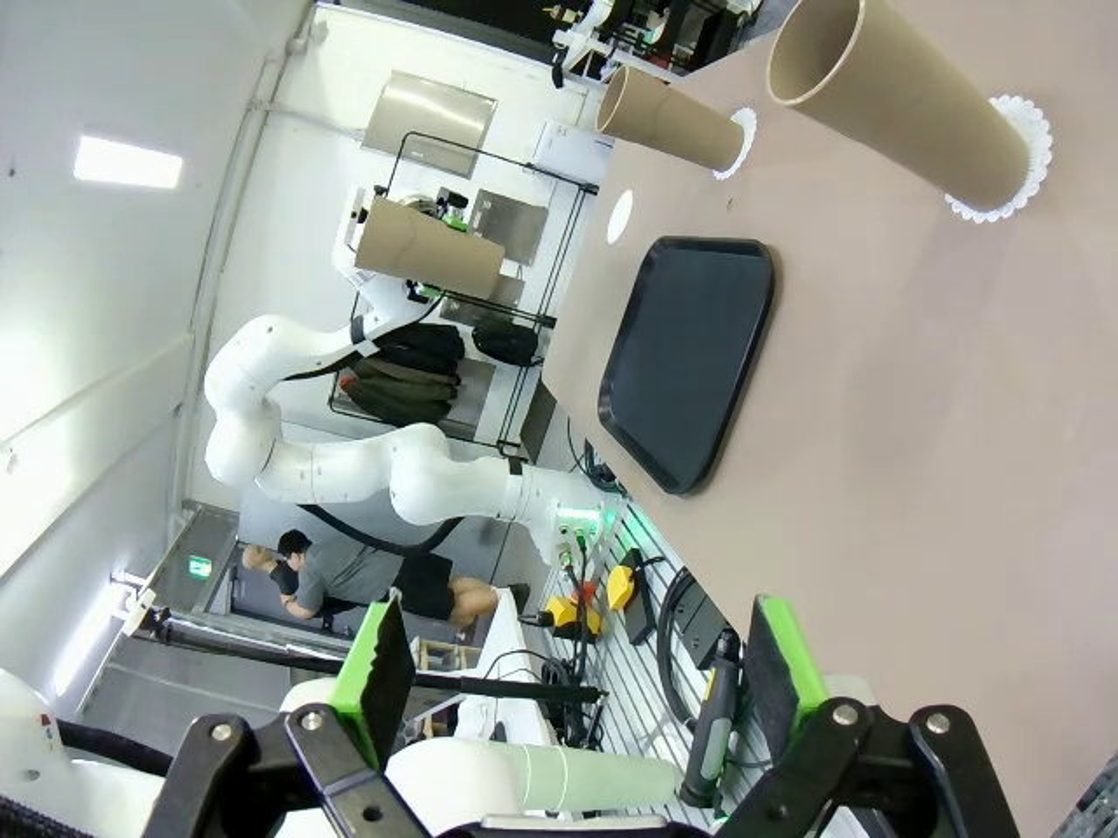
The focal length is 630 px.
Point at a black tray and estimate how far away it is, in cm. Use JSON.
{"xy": [692, 323], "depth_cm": 68.3}
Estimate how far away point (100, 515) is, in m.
2.766
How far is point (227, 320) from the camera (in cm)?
389.5
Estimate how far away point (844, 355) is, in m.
0.437
